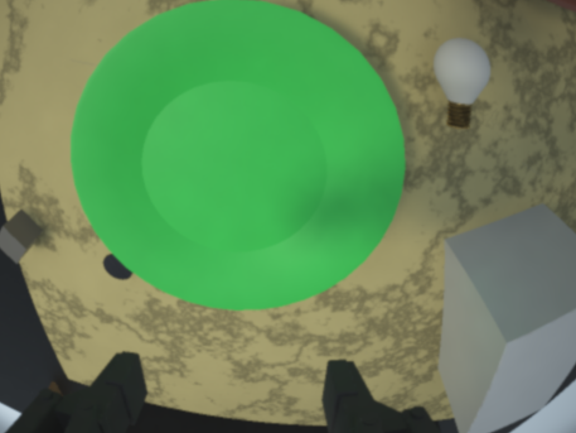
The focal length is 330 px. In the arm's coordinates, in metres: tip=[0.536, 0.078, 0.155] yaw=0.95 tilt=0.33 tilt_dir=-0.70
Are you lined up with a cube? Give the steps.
Cube: at (18, 235)
Spot straight below the gripper: (250, 222)
Error right in the image ≈ -0.170 m
Error up in the image ≈ -0.007 m
Image right, in the arm's axes = (cos(yaw), sin(yaw)) = (cos(0.95), sin(0.95)) = (0.582, 0.813)
Image up, in the arm's axes = (-sin(yaw), cos(yaw)) = (-0.813, 0.582)
Move = error right · image right + error up · image up = -0.170 · (0.582, 0.813) + (-0.007) · (-0.813, 0.582) = (-0.093, -0.142) m
Goal = tip + move = (0.536, 0.078) + (-0.093, -0.142) = (0.443, -0.064) m
Distance to move = √((-0.093)² + (-0.142)²) = 0.170 m
Lined up (within 0.02 m)? 0.170 ≥ 0.02, so no
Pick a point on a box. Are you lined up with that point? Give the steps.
Box: at (516, 316)
Spot straight below the gripper: (250, 222)
Error right in the image ≈ 0.147 m
Error up in the image ≈ -0.008 m
Image right, in the arm's axes = (cos(yaw), sin(yaw)) = (cos(0.95), sin(0.95)) = (0.582, 0.813)
Image up, in the arm's axes = (-sin(yaw), cos(yaw)) = (-0.813, 0.582)
Move = error right · image right + error up · image up = 0.147 · (0.582, 0.813) + (-0.008) · (-0.813, 0.582) = (0.092, 0.115) m
Goal = tip + move = (0.536, 0.078) + (0.092, 0.115) = (0.628, 0.193) m
Distance to move = √(0.092² + 0.115²) = 0.147 m
Lined up (within 0.02 m)? 0.147 ≥ 0.02, so no
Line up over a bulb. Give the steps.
Bulb: at (461, 77)
Spot straight below the gripper: (250, 222)
Error right in the image ≈ 0.101 m
Error up in the image ≈ 0.098 m
Image right, in the arm's axes = (cos(yaw), sin(yaw)) = (cos(0.95), sin(0.95)) = (0.582, 0.813)
Image up, in the arm's axes = (-sin(yaw), cos(yaw)) = (-0.813, 0.582)
Move = error right · image right + error up · image up = 0.101 · (0.582, 0.813) + 0.098 · (-0.813, 0.582) = (-0.021, 0.139) m
Goal = tip + move = (0.536, 0.078) + (-0.021, 0.139) = (0.515, 0.217) m
Distance to move = √((-0.021)² + 0.139²) = 0.141 m
Lined up already (within 0.02 m)? 0.141 ≥ 0.02, so no
